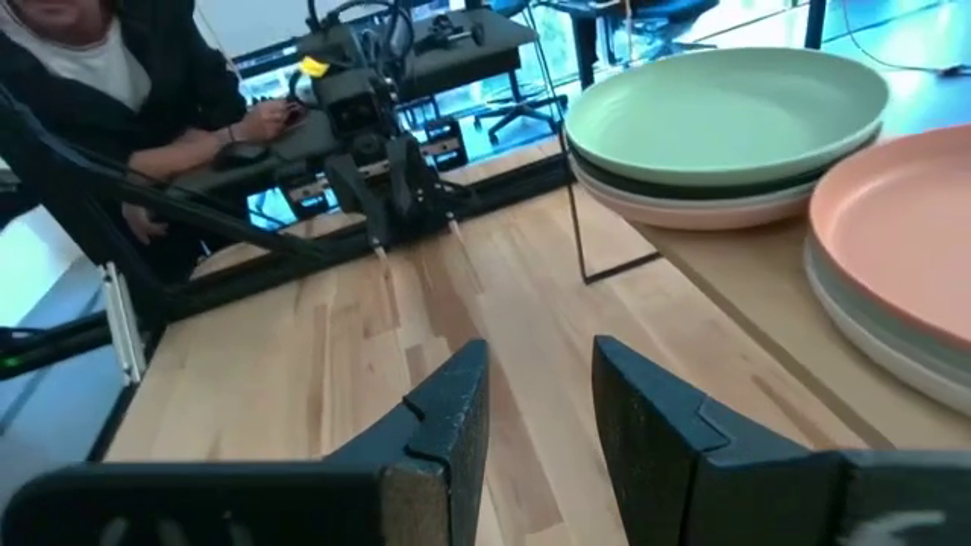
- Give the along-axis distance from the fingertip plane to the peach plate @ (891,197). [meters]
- About 0.159 meters
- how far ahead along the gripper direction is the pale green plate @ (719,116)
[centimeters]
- About 28.9 centimeters
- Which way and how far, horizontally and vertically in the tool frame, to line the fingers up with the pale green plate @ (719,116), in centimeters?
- Right: 15.7 centimeters, then up: 3.8 centimeters
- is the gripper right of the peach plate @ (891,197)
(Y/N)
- N
